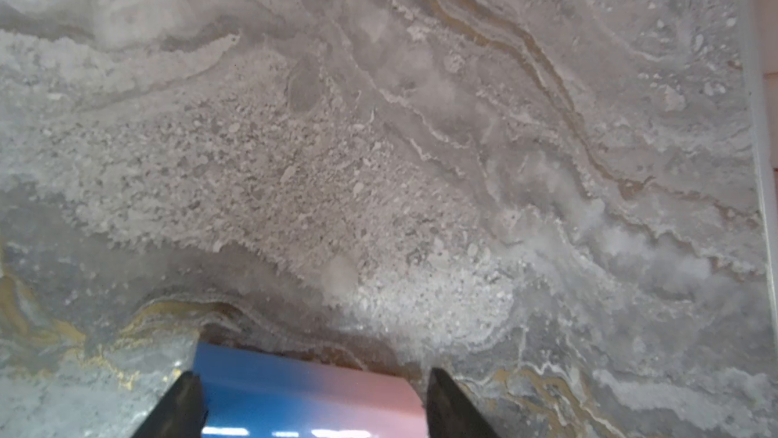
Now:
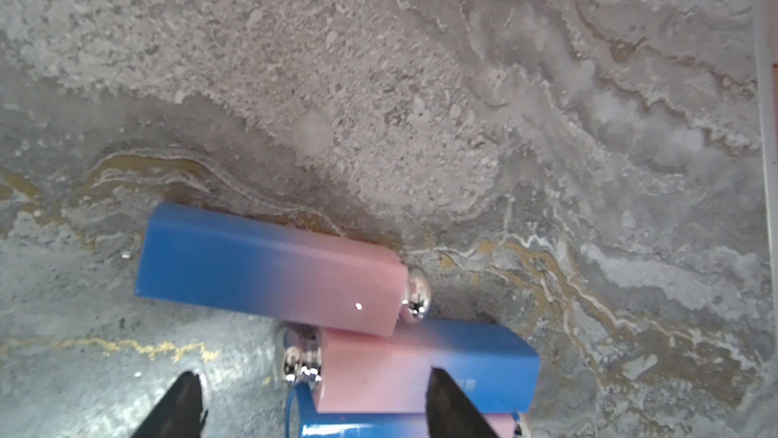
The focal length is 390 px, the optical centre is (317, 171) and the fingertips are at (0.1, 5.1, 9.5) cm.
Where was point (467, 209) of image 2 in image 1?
[483, 340]
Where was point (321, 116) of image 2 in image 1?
[347, 258]
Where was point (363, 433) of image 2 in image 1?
out of view
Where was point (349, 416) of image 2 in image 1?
out of view
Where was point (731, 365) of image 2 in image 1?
out of view
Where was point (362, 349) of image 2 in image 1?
out of view
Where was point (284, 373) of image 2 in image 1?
out of view
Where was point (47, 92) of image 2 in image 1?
[98, 246]
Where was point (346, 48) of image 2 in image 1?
[371, 197]
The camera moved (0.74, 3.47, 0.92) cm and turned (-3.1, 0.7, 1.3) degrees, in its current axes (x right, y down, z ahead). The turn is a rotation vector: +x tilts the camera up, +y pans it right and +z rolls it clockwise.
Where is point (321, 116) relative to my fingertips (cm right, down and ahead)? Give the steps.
Same point in image 1: (347, 258)
Lens distortion: small
With the camera's turn undone = (347, 258) rotated by (3.1, -0.7, -1.3) degrees = (344, 235)
Shift in y = 235 - 116 = 119 px
Pixels from centre = 235 - 171 = 64 px
Depth = (focal length · move down - pixels from centre · move ahead) / shift = (390 · 3.47 - 64 · 0.92) / 119 = (1353.3 - 58.88) / 119 = 1294.42 / 119 = 10.9 cm
Right of the camera = (x - centre x) · depth / focal length = (321 - 317) · 10.9 / 390 = 0.1 cm
Down from the camera = (y - centre y) · depth / focal length = (116 - 171) · 10.9 / 390 = -1.5 cm
From the fingertips = (right, down, depth) - fingertips = (0.1, -1.5, 10.9) - (0.1, 5.1, 9.5) = (0.0, -6.6, 1.4) cm
Is that point where the fingertips would close? no
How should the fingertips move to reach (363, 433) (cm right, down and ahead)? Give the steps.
Same point in image 1: out of view, so can't triangulate
Depth by eye ≈ 11.1 cm
Right of the camera ≈ 1.3 cm
Down from the camera ≈ 7.0 cm
From the fingertips = (right, down, depth) - fingertips = (1.3, 7.0, 11.1) - (0.1, 5.1, 9.5) = (1.2, 1.9, 1.6) cm
Is that point where the fingertips would close? no
